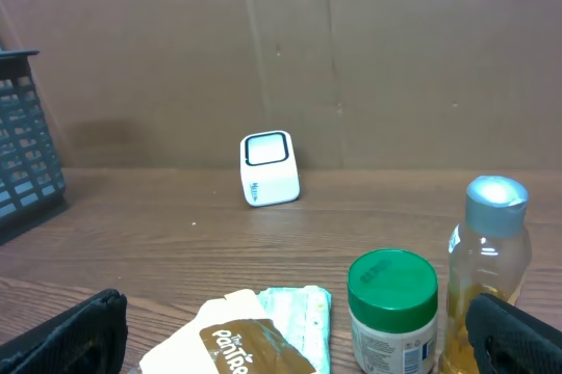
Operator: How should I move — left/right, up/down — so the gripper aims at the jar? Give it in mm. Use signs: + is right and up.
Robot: [+56, -96]
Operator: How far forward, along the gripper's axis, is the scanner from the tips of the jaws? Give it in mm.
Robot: 426
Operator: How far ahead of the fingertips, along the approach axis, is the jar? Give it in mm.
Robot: 95
